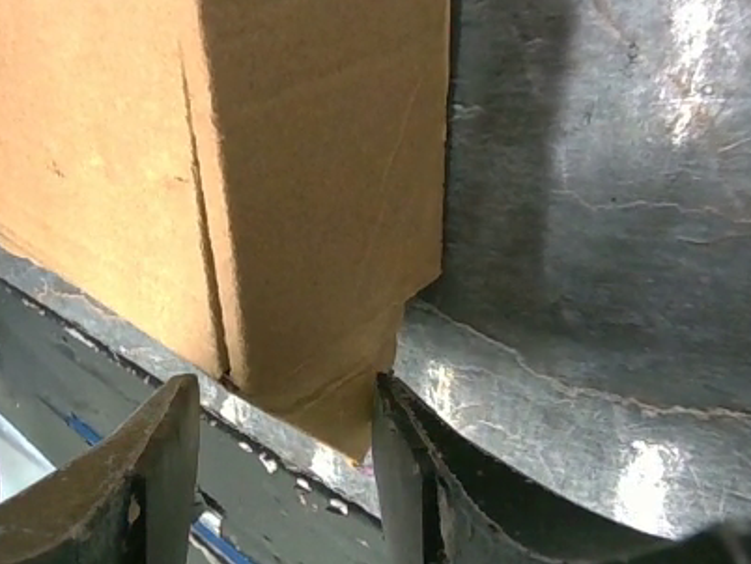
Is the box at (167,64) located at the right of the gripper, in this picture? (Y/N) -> N
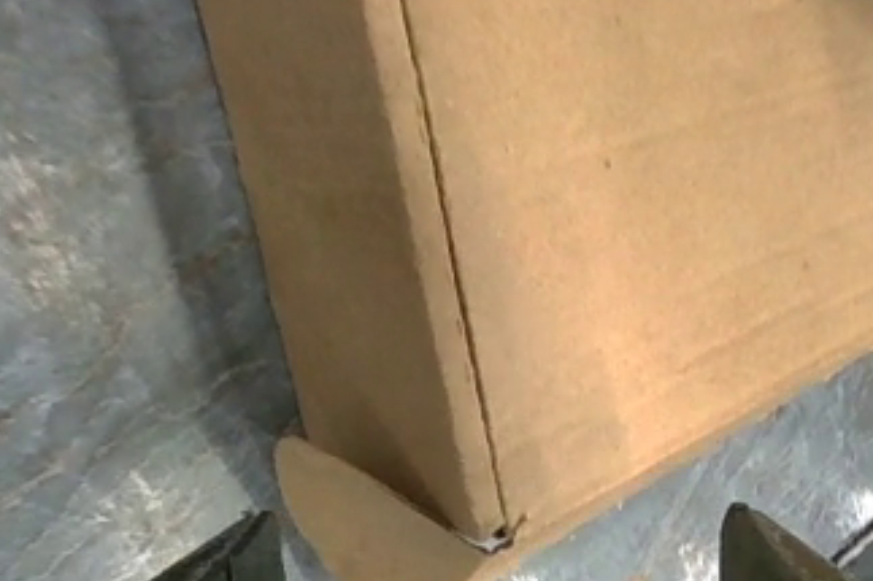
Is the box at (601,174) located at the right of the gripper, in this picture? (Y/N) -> Y
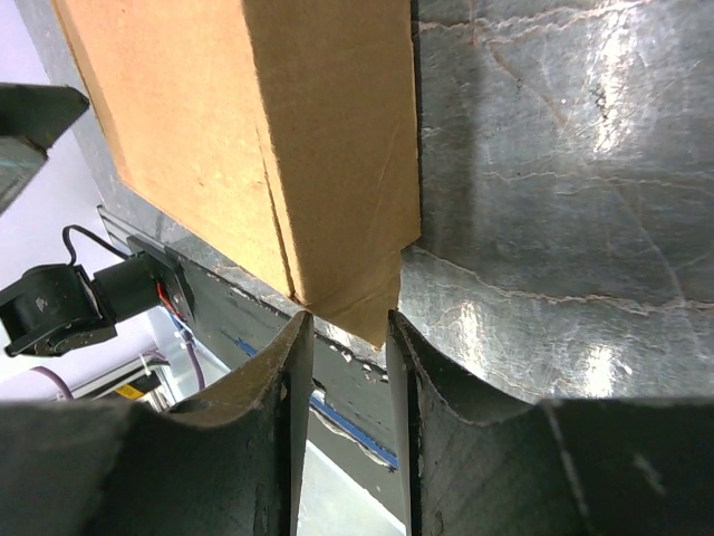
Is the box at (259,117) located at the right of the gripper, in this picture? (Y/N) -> N
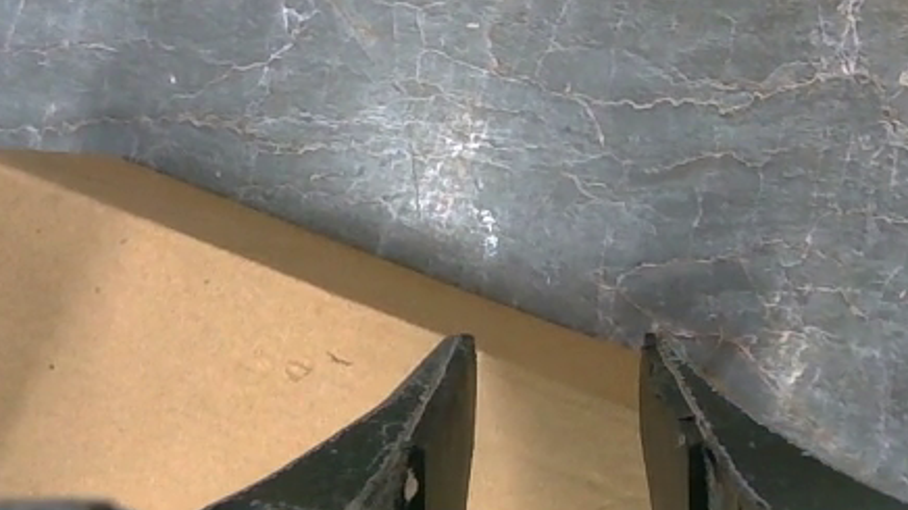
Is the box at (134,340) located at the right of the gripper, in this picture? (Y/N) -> N
